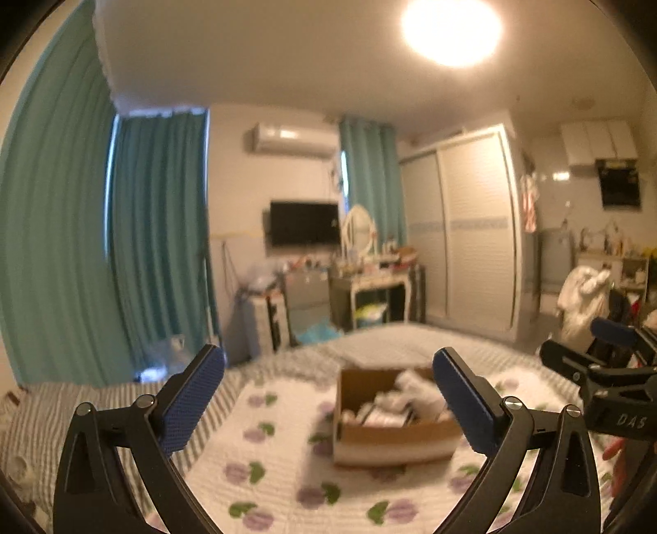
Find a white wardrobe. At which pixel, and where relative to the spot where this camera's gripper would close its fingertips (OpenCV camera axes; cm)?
(472, 229), offset (146.1, -50.1, 207.1)

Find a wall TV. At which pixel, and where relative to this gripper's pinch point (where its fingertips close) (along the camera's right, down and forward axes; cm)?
[304, 224], offset (-20.5, -52.7, 221.2)

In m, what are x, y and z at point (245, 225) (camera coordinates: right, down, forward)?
(-0.710, -0.450, 2.139)

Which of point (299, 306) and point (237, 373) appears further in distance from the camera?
point (299, 306)

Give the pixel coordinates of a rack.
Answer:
[583,296]

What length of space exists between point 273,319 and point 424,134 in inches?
121.42

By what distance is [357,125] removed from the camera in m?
2.590

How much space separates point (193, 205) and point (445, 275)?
2629mm

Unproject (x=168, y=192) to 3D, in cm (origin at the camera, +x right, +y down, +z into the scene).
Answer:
(-134.3, -72.1, 177.6)

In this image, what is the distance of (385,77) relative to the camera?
171.5cm

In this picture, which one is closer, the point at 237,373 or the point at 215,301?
the point at 237,373

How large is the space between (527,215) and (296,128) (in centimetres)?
245.1

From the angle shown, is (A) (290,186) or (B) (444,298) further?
(B) (444,298)

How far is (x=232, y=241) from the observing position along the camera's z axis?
2089 millimetres

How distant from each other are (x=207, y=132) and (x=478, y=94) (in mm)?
2733

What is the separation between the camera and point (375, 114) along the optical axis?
2.473 m

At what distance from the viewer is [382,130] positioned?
278.1cm

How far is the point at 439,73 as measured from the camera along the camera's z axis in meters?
1.557

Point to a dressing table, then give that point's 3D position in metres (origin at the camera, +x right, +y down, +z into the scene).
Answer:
(378,284), at (0.493, 0.074, 2.357)

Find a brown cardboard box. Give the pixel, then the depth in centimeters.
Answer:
[393, 440], 30.2 centimeters

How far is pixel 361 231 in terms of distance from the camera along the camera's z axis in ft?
8.750

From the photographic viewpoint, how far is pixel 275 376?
59.1cm
